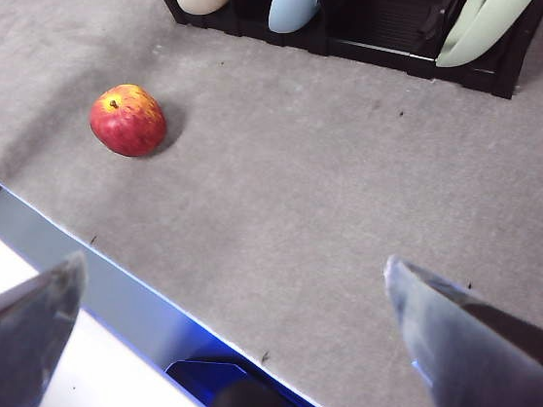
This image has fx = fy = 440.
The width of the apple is 3.0 inches.
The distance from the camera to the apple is 17.3 inches.
